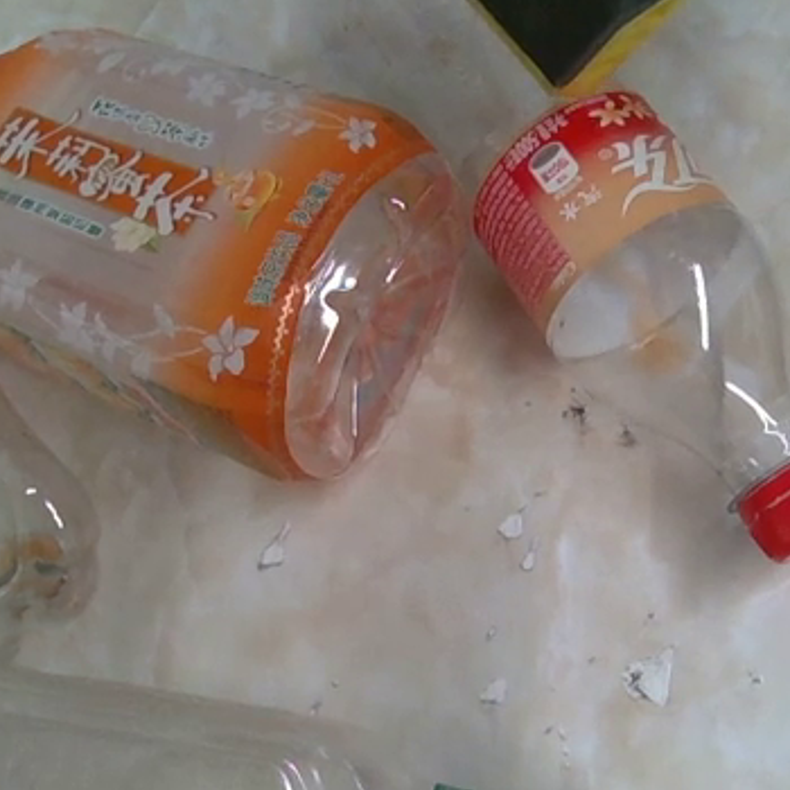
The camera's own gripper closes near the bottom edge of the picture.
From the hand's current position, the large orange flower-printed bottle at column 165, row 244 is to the left.
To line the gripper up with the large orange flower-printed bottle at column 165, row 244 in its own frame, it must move 2.3 cm up.
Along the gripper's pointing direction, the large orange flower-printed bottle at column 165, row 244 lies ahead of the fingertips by 14.9 cm.
